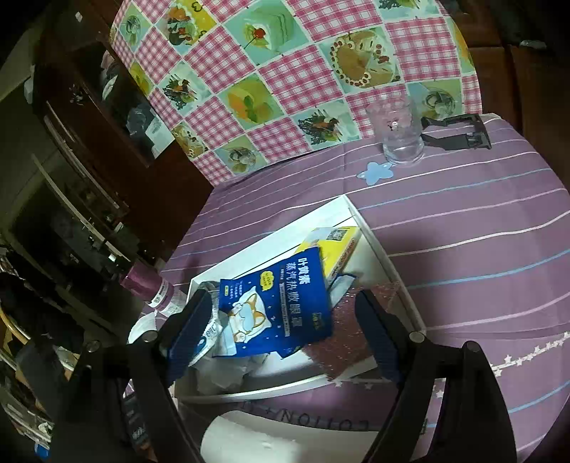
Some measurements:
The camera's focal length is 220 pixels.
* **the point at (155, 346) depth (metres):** 0.064
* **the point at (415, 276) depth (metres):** 0.182
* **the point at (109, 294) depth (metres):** 2.669
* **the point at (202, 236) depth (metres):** 0.521
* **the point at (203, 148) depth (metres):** 0.547
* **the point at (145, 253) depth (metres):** 2.220
